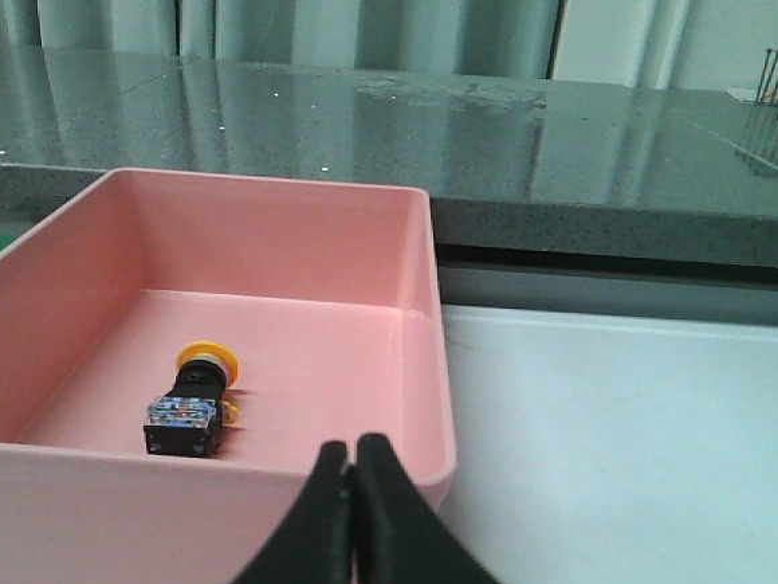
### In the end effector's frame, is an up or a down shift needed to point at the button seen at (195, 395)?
It's down in the gripper's frame.

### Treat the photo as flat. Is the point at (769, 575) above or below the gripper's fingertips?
In the photo, the point at (769, 575) is below the gripper's fingertips.

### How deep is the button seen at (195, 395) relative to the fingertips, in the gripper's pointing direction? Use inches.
Looks like 9.3 inches.

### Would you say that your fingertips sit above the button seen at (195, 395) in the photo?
No.

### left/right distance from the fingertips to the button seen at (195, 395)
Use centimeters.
Should be 9.3 centimeters to the left.

